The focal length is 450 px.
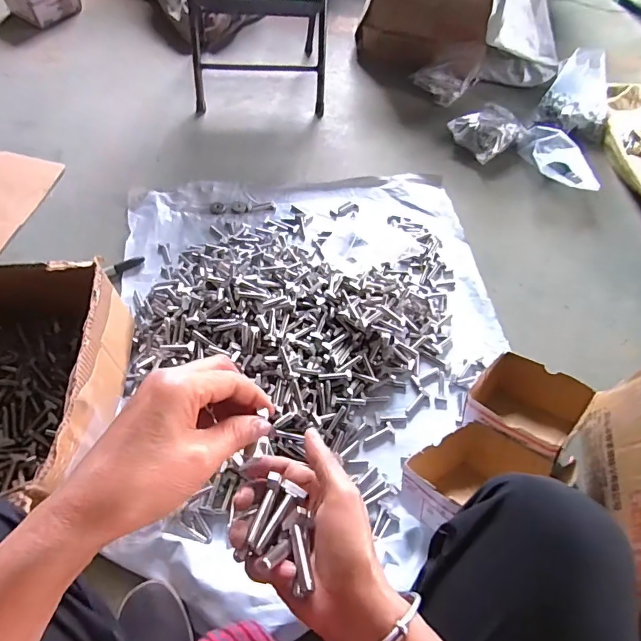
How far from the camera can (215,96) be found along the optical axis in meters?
1.16

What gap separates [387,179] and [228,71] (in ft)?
1.86

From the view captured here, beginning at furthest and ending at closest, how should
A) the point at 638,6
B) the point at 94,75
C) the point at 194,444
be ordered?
the point at 638,6 > the point at 94,75 > the point at 194,444

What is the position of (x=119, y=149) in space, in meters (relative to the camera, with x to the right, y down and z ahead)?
(-0.464, -0.394, 1.028)

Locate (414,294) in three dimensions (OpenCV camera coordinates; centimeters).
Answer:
(17.9, -5.0, 85.2)

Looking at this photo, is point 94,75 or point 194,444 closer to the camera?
point 194,444

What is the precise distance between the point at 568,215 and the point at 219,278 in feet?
2.73

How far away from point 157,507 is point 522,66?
1.47 metres

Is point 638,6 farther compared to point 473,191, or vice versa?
point 638,6

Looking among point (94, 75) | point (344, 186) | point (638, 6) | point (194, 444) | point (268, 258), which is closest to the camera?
point (194, 444)

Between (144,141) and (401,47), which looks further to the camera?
(401,47)

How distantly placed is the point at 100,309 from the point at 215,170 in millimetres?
542

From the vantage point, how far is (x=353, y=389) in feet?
2.44

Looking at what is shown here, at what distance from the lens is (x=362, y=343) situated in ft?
2.54

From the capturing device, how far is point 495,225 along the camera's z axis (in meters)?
1.01

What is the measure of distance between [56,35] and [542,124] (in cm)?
136.5

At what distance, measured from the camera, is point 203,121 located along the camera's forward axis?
3.663 feet

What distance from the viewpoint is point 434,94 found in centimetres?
125.1

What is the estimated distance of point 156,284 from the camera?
2.765ft

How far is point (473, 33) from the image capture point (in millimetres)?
1142

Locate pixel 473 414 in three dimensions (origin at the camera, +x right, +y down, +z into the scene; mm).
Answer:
(236, 146, 689)

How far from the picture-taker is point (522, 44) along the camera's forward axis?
1.17 meters

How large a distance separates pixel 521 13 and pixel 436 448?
115.0 centimetres
